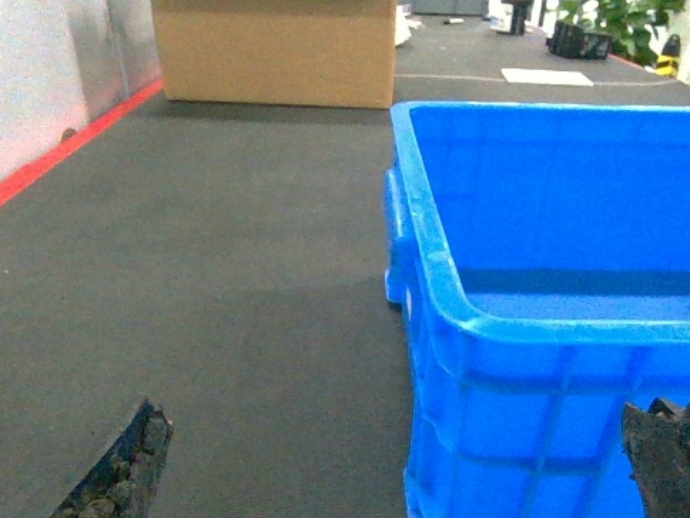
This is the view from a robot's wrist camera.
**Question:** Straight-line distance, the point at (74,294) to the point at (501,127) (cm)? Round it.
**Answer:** 42

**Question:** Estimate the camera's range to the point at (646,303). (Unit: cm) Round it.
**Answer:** 52

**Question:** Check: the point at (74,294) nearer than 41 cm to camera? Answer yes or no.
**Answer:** no

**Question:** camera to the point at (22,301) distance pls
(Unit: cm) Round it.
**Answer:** 54

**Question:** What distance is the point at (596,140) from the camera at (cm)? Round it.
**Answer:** 50

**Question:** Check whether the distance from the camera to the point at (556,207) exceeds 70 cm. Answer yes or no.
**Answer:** no

